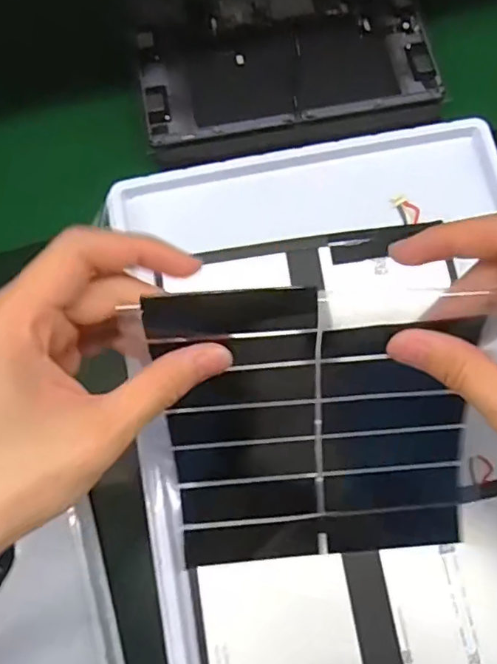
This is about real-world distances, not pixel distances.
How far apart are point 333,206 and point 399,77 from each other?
18.0 cm

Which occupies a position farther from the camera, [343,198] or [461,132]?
[343,198]

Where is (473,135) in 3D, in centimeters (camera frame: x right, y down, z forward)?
(14.2, -12.3, 34.8)

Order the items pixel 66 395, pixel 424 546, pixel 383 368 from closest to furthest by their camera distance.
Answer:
pixel 66 395, pixel 383 368, pixel 424 546

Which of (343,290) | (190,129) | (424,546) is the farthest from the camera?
(190,129)

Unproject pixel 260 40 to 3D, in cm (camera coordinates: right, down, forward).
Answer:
(1.1, -26.0, 50.3)

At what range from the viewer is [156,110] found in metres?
0.47

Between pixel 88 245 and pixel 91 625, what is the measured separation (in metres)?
0.29

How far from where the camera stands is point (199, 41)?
0.50 meters

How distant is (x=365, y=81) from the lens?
48.4cm

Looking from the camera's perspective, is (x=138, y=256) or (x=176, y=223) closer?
(x=138, y=256)

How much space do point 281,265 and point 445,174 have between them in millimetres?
131

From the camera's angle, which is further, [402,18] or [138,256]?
[402,18]

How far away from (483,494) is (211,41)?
43.5 cm

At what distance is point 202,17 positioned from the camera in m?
0.50

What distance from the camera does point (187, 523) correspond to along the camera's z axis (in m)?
0.28

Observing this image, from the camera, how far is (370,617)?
27.2cm

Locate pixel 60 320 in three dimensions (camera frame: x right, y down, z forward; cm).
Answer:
(-7.0, -0.4, 21.1)

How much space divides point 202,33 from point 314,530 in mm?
436

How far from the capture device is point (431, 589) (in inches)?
10.80

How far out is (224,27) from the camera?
1.658ft

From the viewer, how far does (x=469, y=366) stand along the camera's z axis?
218mm

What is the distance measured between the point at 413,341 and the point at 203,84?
14.08 inches
